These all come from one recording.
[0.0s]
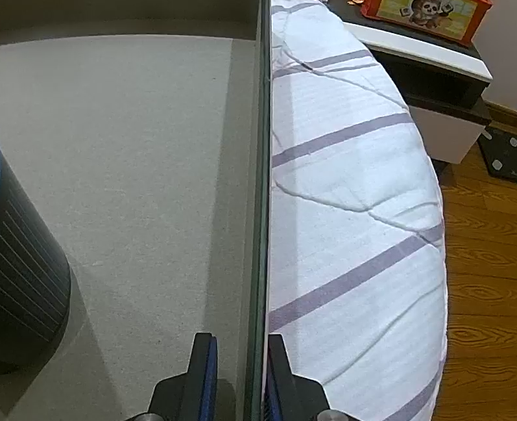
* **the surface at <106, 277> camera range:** 15.0 cm.
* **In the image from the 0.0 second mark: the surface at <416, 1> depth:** 87.1 cm.
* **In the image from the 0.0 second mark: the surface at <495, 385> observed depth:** 85.1 cm.
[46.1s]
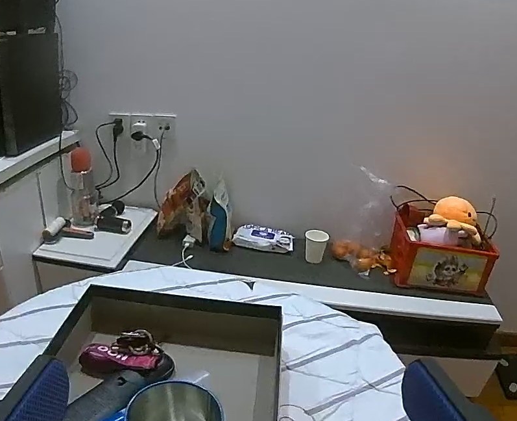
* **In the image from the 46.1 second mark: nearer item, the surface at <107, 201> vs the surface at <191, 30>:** The surface at <191, 30>.
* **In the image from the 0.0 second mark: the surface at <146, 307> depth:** 14.6 cm.
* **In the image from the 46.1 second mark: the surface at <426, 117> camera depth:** 119.6 cm.
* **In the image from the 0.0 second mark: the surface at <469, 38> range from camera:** 93.5 cm.
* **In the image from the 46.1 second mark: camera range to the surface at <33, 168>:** 110.2 cm.
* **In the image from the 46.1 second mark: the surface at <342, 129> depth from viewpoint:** 125.0 cm.
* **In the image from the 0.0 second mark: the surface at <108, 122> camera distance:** 19.7 cm.
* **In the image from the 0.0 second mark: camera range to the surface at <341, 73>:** 24.5 cm.
